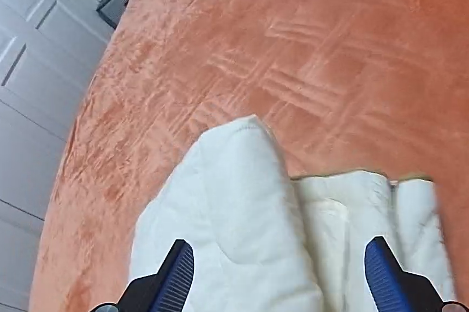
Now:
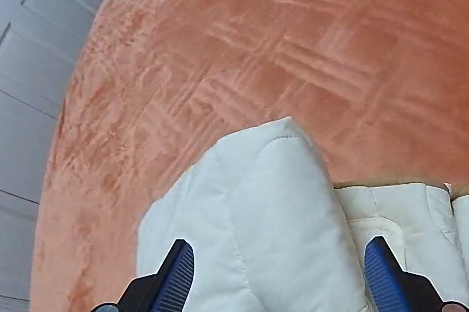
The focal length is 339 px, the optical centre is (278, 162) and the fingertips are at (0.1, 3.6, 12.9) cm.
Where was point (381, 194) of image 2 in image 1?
[332, 182]
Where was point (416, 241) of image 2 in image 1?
[355, 215]
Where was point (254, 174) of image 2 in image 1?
[219, 165]
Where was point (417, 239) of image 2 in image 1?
[356, 213]
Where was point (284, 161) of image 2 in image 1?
[248, 150]
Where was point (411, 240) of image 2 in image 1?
[352, 215]
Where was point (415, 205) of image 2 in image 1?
[357, 188]
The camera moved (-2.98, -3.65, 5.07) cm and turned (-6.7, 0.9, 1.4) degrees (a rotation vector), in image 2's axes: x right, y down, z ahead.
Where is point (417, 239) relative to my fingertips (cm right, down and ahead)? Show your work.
In image 1: (356, 213)
Lens distortion: too large to triangulate
Depth by eye ≈ 17.9 cm
Right of the camera ≈ 8.0 cm
Down from the camera ≈ 4.4 cm
Offset = (right, down, depth) - fingertips = (8.0, 4.4, 17.9) - (0.1, 3.6, 12.9) = (7.9, 0.8, 5.0) cm
Between the fingers? no
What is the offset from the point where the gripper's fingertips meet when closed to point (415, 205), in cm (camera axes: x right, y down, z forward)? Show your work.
In image 1: (357, 188)
Lens distortion: too large to triangulate
Depth by eye ≈ 18.8 cm
Right of the camera ≈ 8.1 cm
Down from the camera ≈ 2.6 cm
Offset = (right, down, depth) - fingertips = (8.1, 2.6, 18.8) - (0.1, 3.6, 12.9) = (8.0, -1.0, 5.9) cm
Between the fingers? no
